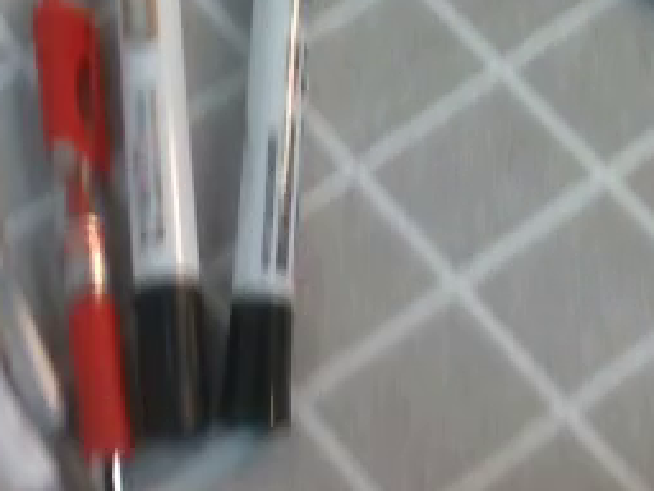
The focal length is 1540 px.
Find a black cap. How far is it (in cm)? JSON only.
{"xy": [254, 400], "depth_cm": 34.5}
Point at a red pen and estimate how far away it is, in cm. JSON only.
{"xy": [62, 26], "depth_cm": 39.2}
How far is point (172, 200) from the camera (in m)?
0.36
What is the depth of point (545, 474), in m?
0.34
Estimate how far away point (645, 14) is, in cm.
40.1
